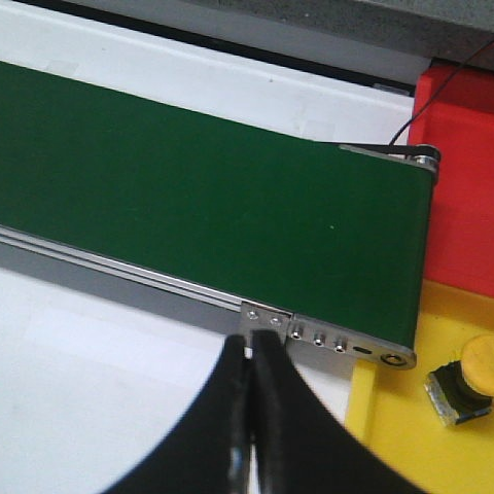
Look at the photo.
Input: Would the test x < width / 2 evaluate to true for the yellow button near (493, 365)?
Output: no
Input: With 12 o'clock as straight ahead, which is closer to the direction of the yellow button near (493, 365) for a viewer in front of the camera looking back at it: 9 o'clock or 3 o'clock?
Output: 9 o'clock
